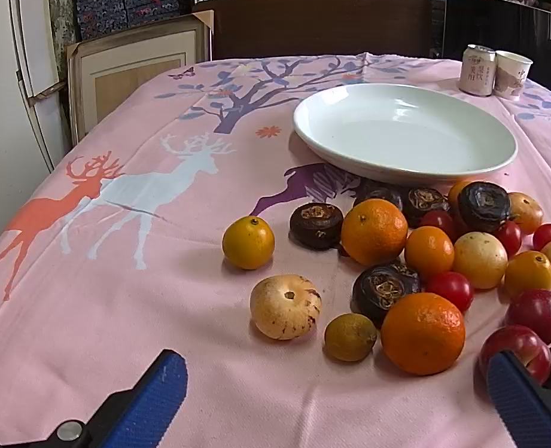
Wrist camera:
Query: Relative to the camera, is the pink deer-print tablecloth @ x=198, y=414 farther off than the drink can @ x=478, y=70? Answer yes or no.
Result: no
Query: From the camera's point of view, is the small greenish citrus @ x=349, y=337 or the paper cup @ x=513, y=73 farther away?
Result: the paper cup
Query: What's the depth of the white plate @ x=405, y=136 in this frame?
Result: 41.4 cm
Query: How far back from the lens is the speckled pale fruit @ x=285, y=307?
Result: 20.0 cm
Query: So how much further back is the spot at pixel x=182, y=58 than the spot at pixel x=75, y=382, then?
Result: 108.9 cm
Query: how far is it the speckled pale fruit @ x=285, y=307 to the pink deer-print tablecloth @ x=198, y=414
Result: 7.7 cm
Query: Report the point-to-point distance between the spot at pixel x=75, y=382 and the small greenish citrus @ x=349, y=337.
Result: 17.2 cm
